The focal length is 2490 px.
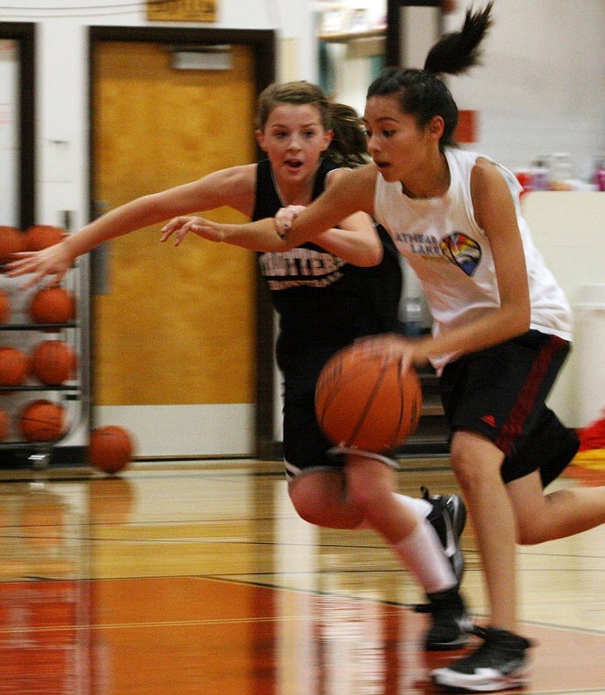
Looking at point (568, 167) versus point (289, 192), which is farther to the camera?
point (568, 167)

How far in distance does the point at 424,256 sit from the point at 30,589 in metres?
2.21

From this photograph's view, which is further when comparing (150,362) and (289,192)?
(150,362)

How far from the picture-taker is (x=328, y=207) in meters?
5.89

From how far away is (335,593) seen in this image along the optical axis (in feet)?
23.2

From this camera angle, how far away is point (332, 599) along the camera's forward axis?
688 centimetres

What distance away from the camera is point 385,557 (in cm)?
834

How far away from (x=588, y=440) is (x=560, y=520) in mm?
8060

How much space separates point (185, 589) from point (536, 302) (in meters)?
1.98

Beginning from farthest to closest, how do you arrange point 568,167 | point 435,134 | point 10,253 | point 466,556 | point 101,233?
point 568,167 → point 10,253 → point 466,556 → point 101,233 → point 435,134

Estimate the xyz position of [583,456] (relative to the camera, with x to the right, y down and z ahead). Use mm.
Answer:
(1515, 590, 13445)

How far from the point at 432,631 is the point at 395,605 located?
955 mm

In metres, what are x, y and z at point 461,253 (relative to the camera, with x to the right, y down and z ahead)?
(0.34, -0.20, 5.37)

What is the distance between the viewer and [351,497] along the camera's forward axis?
6.09 meters

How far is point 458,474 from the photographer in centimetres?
530

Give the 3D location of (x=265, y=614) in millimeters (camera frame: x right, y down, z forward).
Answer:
(-95, 695, 6496)

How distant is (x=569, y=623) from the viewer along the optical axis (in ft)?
20.8

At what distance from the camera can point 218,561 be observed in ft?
26.9

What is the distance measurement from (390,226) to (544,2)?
9290 mm

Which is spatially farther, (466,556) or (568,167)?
(568,167)

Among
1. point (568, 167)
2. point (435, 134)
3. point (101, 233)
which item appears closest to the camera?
point (435, 134)

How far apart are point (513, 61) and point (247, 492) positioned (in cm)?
410

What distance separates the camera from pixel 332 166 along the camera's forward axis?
6777 millimetres
